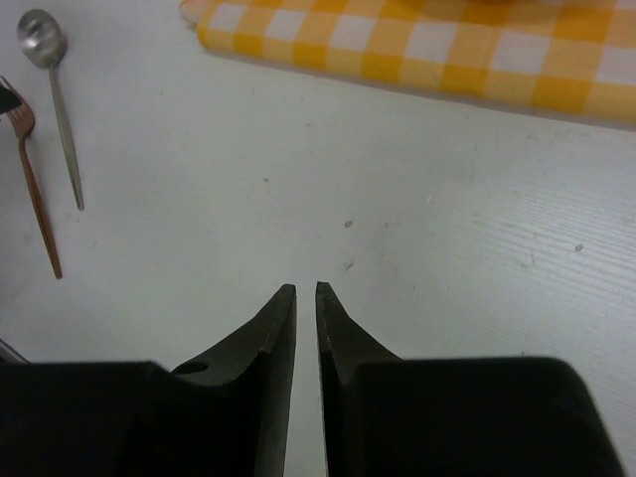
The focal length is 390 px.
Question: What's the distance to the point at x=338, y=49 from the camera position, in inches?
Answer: About 10.0 in.

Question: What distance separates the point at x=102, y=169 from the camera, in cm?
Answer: About 33.6 cm.

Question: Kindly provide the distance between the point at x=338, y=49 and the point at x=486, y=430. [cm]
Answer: About 26.4 cm.

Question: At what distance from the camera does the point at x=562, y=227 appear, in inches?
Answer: About 8.2 in.

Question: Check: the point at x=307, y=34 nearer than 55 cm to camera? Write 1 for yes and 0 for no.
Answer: 1

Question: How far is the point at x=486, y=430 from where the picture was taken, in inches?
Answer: About 1.2 in.

